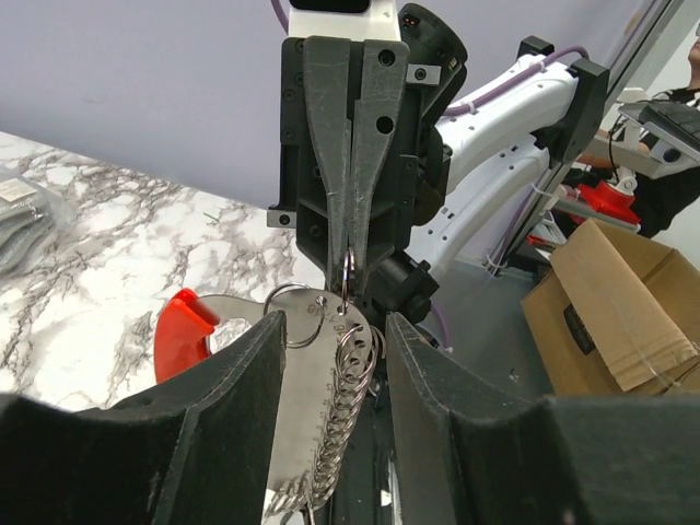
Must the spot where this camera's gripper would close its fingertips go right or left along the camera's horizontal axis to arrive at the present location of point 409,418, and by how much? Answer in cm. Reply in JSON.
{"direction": "right", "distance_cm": 1.7}

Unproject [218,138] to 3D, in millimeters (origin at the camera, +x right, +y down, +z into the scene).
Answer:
(-233, -223, 736)

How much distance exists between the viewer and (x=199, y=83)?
68.6cm

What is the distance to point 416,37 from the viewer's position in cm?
27.0

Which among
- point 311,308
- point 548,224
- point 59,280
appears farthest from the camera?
point 548,224

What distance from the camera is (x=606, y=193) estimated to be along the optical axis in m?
1.314

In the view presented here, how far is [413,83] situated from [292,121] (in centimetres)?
6.4

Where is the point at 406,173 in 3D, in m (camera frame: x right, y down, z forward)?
(0.027, -0.049, 0.221)

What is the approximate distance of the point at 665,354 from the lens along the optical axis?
45.7cm

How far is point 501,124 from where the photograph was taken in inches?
15.67

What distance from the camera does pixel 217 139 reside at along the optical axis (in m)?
0.737

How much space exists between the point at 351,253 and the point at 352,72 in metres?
0.092

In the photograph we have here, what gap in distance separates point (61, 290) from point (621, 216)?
140.1cm

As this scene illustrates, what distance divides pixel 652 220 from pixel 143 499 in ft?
4.959

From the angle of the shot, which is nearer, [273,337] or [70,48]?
[273,337]

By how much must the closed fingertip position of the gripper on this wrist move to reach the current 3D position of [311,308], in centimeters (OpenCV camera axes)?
(-0.9, -0.3, 1.2)

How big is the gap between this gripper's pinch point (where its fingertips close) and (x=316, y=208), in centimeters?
7.6

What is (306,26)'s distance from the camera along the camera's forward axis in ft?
0.687

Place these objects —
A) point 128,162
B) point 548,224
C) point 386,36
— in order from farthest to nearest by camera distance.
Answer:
1. point 548,224
2. point 128,162
3. point 386,36

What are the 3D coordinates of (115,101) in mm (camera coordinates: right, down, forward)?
(-395, -277, 706)

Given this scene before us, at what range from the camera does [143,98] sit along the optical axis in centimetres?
70.2

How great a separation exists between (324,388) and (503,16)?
645 mm

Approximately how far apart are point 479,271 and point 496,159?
15.11 inches

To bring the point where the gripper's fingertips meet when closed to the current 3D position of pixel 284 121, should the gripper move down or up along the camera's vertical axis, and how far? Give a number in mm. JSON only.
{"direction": "up", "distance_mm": 91}

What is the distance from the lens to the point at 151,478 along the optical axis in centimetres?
5.5

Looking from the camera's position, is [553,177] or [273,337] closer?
[273,337]

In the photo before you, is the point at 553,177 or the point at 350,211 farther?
the point at 553,177
